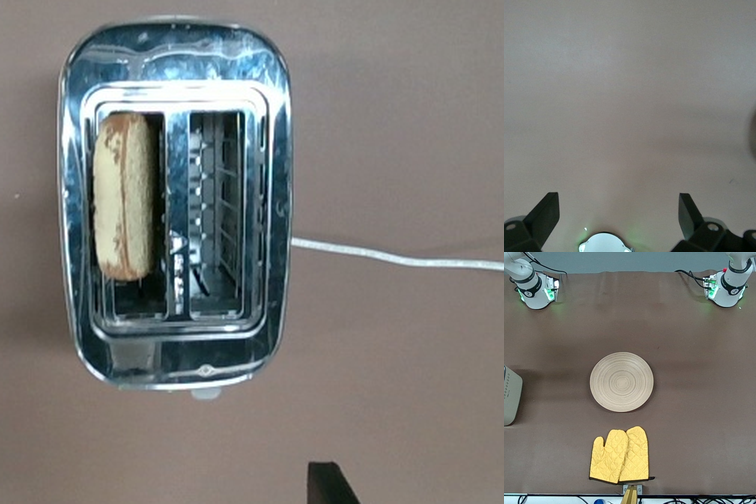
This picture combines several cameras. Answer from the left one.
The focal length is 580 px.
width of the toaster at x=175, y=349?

roughly 0.154 m

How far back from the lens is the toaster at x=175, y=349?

roughly 0.400 m

